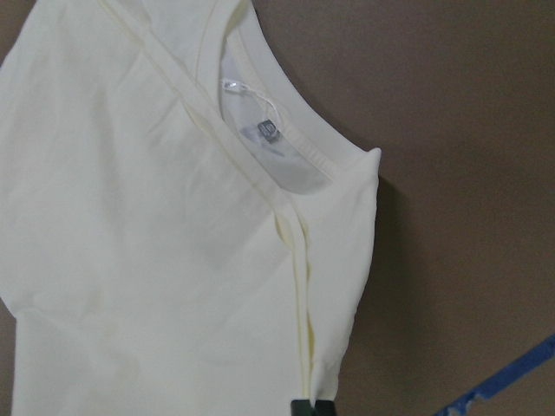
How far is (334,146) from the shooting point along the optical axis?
0.921ft

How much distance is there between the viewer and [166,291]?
332 millimetres

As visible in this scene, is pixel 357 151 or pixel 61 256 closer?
pixel 357 151

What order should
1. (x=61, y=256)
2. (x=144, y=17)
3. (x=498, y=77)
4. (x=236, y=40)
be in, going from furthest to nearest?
(x=61, y=256) → (x=144, y=17) → (x=236, y=40) → (x=498, y=77)

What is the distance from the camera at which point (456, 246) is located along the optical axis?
258mm

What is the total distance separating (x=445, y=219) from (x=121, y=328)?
278 mm

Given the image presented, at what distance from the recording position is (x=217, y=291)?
1.033ft

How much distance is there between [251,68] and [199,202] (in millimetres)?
110

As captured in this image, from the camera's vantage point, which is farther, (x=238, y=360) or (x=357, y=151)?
(x=238, y=360)

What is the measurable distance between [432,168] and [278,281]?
0.432 feet

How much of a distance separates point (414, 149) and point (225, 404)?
9.11 inches

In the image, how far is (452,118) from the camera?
25.6 centimetres

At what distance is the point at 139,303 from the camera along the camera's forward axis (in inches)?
13.45

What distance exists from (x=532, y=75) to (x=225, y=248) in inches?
9.27

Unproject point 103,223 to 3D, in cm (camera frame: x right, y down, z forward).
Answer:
(-15.3, 1.4, 35.1)

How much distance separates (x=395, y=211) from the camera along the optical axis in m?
0.270

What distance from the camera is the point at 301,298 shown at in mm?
282

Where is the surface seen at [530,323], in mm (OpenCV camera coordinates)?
(155, 72, 246)

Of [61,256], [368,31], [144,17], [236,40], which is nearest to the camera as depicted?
[368,31]

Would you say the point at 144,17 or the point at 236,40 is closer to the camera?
the point at 236,40

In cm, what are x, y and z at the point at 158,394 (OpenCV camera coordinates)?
(-10.0, 15.7, 33.3)

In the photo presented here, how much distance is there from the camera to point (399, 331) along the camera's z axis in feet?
0.893

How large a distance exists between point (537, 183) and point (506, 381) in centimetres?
12.6
